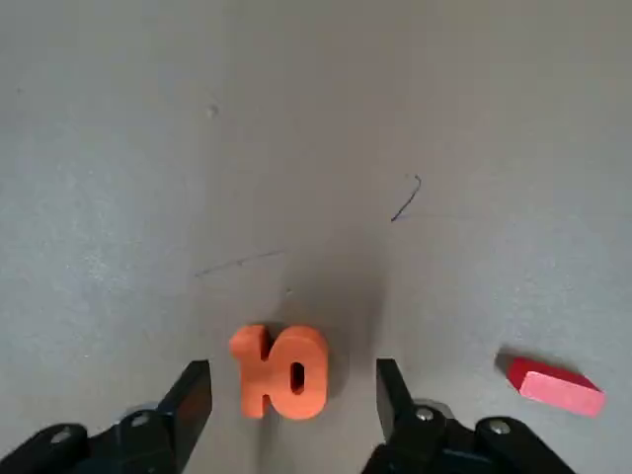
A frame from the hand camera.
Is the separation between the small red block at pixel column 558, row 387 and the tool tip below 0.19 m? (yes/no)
yes

